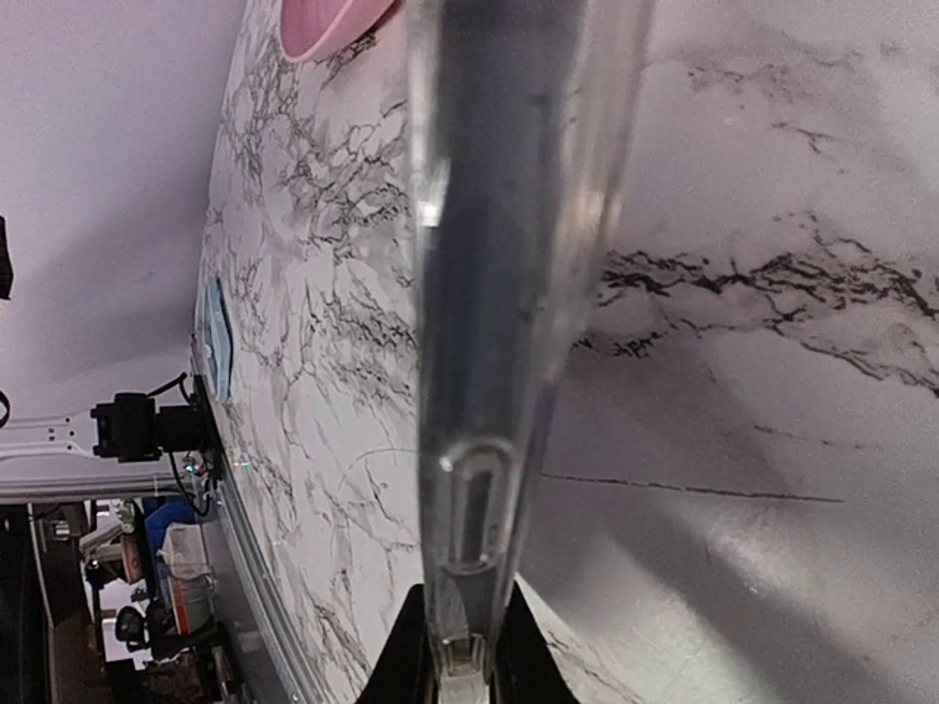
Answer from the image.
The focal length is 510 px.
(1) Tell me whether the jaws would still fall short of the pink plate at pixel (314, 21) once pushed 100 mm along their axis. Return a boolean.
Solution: true
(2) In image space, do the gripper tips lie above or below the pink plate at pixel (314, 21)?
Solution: below
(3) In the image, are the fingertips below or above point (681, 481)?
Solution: below
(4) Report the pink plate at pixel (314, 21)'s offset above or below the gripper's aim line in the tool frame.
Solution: up: 154 mm
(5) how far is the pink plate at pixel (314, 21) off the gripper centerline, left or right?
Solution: left: 85 mm
